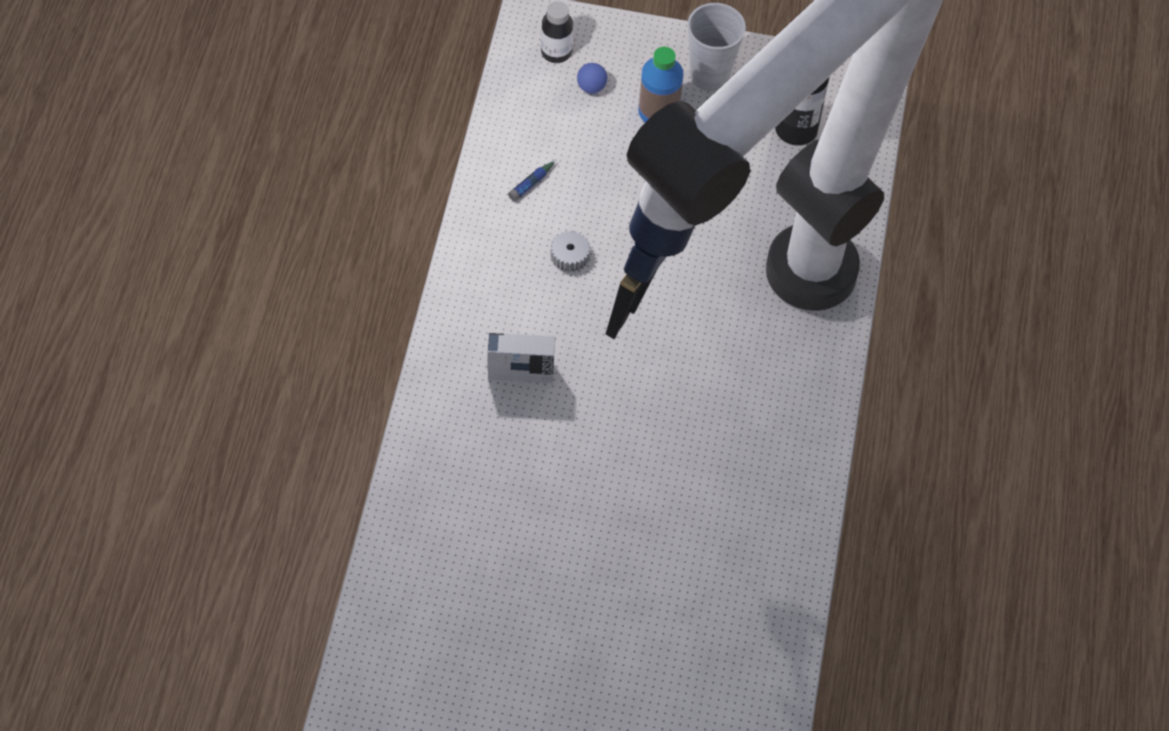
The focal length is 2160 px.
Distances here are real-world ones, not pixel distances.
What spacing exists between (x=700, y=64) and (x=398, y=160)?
0.878 meters

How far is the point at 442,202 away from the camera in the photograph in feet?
11.979

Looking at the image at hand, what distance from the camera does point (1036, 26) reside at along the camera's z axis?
152.89 inches

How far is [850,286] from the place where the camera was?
282.2 centimetres

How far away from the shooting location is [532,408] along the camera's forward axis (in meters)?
2.751

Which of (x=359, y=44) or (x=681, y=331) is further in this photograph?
(x=359, y=44)

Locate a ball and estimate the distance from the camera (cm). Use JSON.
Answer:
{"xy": [592, 78], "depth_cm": 296.6}

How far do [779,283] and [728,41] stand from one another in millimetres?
386

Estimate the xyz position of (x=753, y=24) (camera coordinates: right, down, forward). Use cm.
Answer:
(30.2, -60.9, 386.4)

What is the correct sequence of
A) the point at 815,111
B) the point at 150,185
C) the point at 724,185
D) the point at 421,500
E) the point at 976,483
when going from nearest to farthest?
the point at 724,185 < the point at 421,500 < the point at 815,111 < the point at 976,483 < the point at 150,185

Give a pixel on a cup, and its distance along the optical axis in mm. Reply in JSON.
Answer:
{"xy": [713, 44], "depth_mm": 3009}

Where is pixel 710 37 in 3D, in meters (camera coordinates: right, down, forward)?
(0.174, -0.455, 2.997)

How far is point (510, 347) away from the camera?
271.2 centimetres

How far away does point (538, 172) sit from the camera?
9.558 ft

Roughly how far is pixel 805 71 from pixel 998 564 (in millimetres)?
1271

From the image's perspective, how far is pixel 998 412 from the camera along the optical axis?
3487 millimetres

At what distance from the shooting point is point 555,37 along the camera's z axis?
9.762ft

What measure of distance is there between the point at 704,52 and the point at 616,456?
587 mm

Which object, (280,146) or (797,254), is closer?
(797,254)
